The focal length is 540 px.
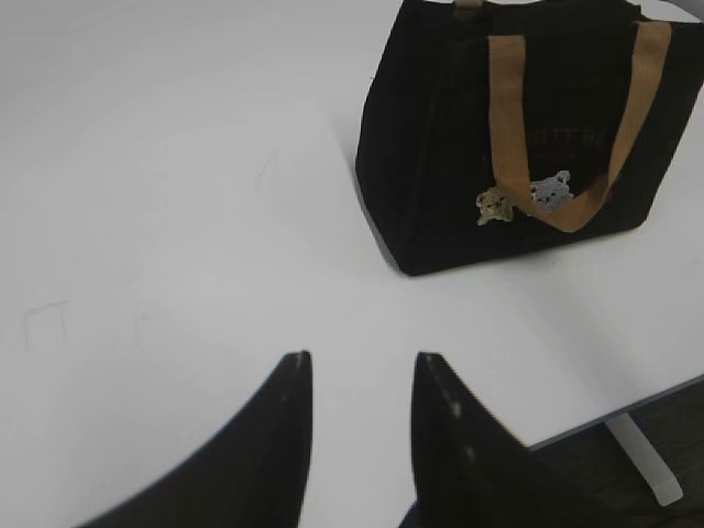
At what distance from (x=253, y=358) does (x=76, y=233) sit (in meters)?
0.203

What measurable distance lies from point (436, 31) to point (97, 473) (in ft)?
1.149

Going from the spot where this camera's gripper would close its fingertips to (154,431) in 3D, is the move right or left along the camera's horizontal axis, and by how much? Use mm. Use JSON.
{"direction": "left", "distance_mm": 131}

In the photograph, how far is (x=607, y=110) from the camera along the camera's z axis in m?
0.380

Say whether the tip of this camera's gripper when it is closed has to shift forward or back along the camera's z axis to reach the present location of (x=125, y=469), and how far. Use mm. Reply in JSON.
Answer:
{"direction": "forward", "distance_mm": 219}

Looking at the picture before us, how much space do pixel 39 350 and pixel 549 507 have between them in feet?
1.353

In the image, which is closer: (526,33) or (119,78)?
(526,33)

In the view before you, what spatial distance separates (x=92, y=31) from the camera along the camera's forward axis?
69.2 cm

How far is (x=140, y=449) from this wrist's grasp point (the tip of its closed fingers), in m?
0.281

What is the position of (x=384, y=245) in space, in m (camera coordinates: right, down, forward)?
(0.028, 0.000, 0.461)

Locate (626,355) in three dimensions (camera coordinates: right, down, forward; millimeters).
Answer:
(198, 79, 395)

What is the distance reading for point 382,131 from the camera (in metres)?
0.424

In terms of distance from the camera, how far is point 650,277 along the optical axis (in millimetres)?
441

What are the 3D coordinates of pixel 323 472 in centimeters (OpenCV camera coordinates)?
(-1.7, 14.1, 33.8)

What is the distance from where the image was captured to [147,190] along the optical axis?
502mm

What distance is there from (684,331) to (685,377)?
0.041 m

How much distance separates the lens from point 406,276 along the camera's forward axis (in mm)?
440

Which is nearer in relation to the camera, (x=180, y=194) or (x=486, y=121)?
(x=486, y=121)

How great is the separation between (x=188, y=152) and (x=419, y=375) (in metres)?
0.480

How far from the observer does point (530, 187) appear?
1.328ft

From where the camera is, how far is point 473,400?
0.315ft

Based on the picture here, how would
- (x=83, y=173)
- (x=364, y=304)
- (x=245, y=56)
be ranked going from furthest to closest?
(x=245, y=56), (x=83, y=173), (x=364, y=304)

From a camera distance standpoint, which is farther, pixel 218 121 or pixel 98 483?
pixel 218 121

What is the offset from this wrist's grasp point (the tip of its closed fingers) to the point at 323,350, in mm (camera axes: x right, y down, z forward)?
(-23, 41, 275)

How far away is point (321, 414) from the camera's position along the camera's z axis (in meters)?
0.363

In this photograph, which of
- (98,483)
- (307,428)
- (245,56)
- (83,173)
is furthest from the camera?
(245,56)

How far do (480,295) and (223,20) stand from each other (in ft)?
1.691
